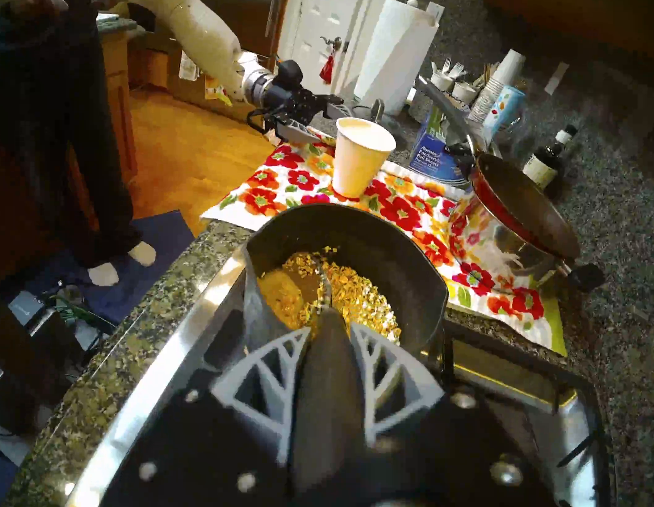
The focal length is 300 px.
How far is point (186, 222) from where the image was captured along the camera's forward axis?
5.098 ft

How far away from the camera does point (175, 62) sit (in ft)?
7.29

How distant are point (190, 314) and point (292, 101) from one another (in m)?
0.41

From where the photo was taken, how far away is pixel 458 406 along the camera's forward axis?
0.226 ft

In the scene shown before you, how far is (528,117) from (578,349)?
2.765 feet

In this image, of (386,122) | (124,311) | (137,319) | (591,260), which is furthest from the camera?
(124,311)

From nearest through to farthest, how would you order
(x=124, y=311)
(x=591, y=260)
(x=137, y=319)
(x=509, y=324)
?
(x=137, y=319) → (x=509, y=324) → (x=591, y=260) → (x=124, y=311)

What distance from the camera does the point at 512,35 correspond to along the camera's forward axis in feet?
3.51

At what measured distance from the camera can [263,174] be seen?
488 mm

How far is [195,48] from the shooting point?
0.52m

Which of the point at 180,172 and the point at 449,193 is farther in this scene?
the point at 180,172

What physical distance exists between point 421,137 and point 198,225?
1.31 metres

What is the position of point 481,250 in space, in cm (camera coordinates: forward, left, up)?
(42.9, -22.7, 0.5)

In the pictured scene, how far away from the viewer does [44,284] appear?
1.06 meters

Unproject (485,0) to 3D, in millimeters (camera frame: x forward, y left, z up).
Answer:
(1024, -648, 1033)

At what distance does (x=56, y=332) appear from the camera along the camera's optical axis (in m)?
0.73

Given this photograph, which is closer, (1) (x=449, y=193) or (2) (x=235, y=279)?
(2) (x=235, y=279)

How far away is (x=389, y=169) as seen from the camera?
0.61m

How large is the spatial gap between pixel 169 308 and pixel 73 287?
1072 millimetres

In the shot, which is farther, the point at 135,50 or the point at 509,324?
the point at 135,50

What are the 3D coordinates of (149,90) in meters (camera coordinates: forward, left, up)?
(2.509, 1.620, 1.499)

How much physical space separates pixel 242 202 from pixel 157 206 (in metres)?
1.43

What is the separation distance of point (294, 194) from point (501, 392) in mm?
387
